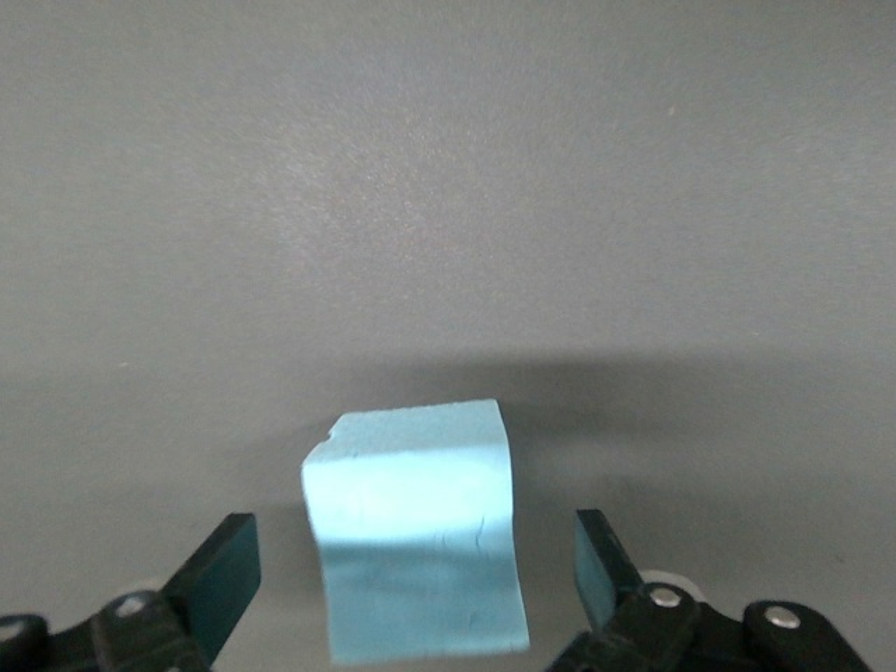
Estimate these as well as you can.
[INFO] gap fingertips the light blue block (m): 0.03
